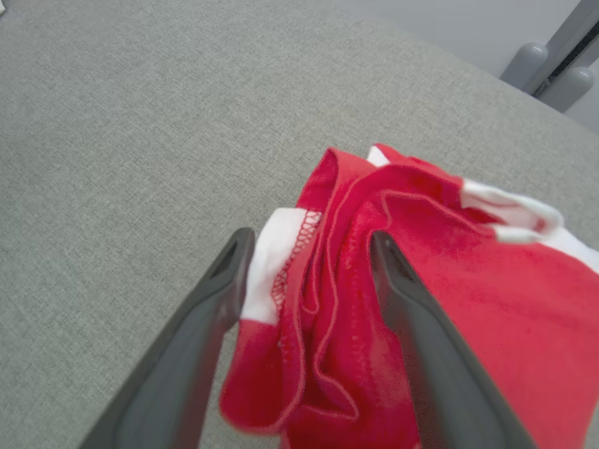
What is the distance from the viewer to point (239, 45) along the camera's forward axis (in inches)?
9.05

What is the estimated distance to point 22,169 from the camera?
7.59 inches

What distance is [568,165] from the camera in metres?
0.193

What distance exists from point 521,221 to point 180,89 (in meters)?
0.218

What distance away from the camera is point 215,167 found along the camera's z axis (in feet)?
0.615

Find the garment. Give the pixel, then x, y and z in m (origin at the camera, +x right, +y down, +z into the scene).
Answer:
(478, 299), at (0.071, 0.030, 0.118)

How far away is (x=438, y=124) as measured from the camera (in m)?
0.201

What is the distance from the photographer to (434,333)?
6.7 cm

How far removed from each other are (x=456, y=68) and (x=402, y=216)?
185 mm

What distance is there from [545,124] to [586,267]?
0.448ft

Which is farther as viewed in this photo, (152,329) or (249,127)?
(249,127)

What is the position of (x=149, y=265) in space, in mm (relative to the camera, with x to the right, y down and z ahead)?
(-81, 22, 167)

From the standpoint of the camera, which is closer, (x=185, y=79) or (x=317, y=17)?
(x=185, y=79)

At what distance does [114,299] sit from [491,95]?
0.286 meters

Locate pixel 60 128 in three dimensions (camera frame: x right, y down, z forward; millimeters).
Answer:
(-158, -63, 202)

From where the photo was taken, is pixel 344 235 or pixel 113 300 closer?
pixel 344 235

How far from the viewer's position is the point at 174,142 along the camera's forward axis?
19.5 cm

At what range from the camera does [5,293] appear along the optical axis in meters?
0.168
